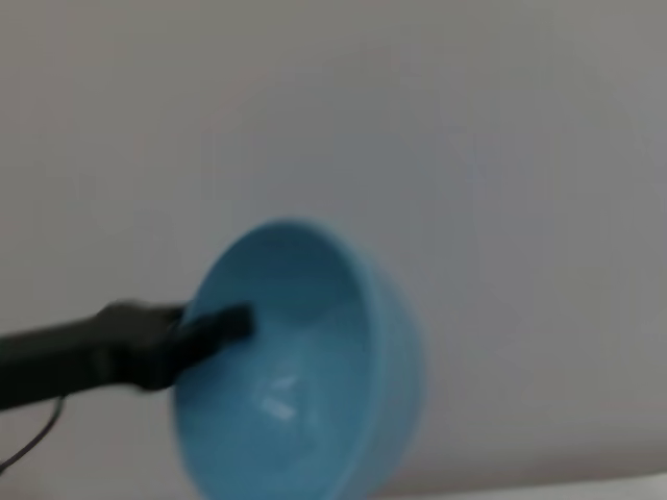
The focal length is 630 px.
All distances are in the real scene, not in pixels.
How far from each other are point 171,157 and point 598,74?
1.100ft

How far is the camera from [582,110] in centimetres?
41.5

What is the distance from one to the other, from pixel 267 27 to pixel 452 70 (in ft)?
0.466

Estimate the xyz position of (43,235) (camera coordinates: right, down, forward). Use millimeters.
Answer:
(-287, -15, 614)

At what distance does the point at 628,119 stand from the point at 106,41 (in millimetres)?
401

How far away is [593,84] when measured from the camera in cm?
40.8

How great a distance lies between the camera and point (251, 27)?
475mm

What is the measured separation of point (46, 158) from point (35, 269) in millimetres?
121

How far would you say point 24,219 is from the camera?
613 mm

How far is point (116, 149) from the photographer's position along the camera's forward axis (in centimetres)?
55.2

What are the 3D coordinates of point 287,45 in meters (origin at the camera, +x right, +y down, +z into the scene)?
(-0.040, -0.153, 0.471)

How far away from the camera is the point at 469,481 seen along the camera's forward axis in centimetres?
53.7

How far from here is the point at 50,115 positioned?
1.847 ft

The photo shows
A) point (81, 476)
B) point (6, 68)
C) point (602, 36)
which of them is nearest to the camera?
point (602, 36)

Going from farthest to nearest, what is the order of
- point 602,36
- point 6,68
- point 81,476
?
point 81,476, point 6,68, point 602,36

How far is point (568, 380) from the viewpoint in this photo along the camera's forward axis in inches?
18.34

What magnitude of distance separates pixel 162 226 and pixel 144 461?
305mm

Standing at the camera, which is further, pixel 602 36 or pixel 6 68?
pixel 6 68

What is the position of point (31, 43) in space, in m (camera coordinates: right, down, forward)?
(-0.264, -0.178, 0.544)

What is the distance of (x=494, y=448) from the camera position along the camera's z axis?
1.651 ft

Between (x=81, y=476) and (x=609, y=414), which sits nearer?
(x=609, y=414)

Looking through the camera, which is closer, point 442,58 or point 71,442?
point 442,58

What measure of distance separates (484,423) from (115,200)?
0.368 metres
